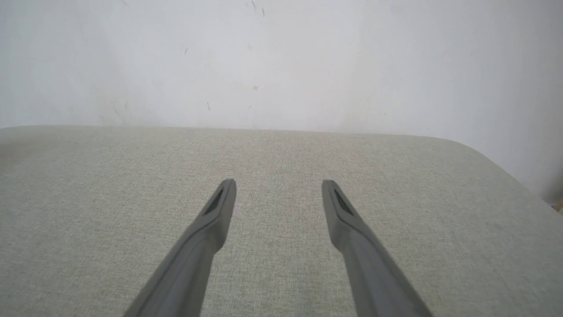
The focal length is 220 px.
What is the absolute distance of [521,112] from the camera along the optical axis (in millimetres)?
485

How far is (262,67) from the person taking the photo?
1.584 feet

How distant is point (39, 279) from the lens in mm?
157

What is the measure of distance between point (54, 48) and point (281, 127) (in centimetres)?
58.0

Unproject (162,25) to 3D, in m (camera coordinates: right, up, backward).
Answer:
(-0.247, 0.276, -0.454)

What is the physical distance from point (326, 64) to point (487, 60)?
335 mm

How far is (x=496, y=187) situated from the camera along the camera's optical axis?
0.271 metres

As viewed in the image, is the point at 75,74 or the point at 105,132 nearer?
the point at 105,132

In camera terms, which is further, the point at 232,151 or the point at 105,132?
the point at 105,132

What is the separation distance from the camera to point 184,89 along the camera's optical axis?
52.8cm

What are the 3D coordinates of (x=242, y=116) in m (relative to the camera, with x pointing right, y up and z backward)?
(-0.095, 0.100, -0.555)

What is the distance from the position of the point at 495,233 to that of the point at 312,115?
397 millimetres

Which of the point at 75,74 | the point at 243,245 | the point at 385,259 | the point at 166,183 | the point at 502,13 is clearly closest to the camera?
the point at 385,259

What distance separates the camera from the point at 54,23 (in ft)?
1.531

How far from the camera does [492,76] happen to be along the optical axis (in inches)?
17.71

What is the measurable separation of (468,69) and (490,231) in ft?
1.319

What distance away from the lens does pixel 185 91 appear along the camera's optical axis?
530 mm

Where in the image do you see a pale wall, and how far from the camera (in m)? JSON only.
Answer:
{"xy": [281, 57], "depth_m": 0.469}
